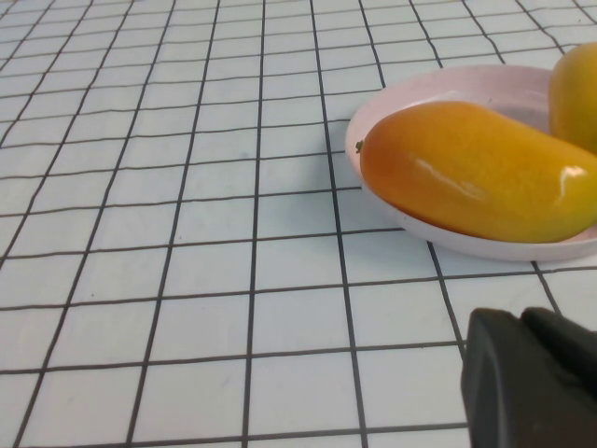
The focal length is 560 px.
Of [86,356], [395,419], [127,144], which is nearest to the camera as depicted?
[395,419]

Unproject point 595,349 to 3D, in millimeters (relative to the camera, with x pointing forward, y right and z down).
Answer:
(94, 49, 19)

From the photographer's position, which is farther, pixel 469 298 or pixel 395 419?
pixel 469 298

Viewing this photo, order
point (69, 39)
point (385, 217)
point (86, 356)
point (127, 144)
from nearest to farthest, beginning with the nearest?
point (86, 356)
point (385, 217)
point (127, 144)
point (69, 39)

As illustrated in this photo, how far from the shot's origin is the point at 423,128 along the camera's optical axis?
292 mm

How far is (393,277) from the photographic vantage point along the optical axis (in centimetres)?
28.3

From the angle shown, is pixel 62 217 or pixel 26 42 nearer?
pixel 62 217

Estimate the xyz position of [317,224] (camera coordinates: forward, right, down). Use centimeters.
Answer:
(31.7, 1.2, -0.7)

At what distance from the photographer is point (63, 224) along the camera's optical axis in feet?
1.107

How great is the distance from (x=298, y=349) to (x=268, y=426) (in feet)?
0.126

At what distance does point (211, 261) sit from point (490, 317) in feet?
0.698

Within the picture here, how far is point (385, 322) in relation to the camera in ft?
0.864

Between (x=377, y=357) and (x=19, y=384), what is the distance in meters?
0.161

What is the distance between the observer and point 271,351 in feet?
0.844

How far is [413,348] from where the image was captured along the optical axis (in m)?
0.252

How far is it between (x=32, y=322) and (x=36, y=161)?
149 millimetres

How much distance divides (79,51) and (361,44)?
0.833ft

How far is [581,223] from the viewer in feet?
0.878

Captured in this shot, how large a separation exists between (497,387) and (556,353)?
0.017m

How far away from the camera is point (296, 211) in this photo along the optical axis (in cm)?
32.7

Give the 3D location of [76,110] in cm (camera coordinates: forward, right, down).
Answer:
(43.8, -16.8, -9.7)

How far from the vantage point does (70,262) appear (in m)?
0.312
